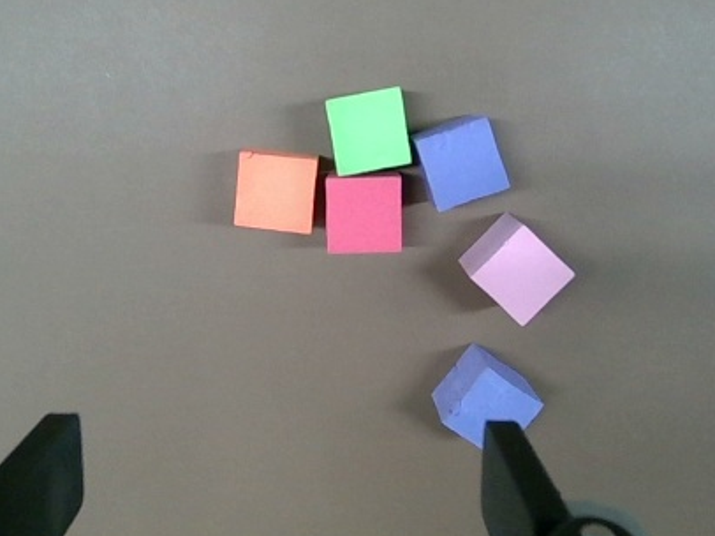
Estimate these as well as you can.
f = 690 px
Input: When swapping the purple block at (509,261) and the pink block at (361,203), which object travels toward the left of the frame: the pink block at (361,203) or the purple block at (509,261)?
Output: the purple block
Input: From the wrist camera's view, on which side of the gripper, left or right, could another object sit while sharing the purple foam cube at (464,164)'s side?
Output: right
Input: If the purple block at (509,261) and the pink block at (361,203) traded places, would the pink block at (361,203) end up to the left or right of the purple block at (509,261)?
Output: right
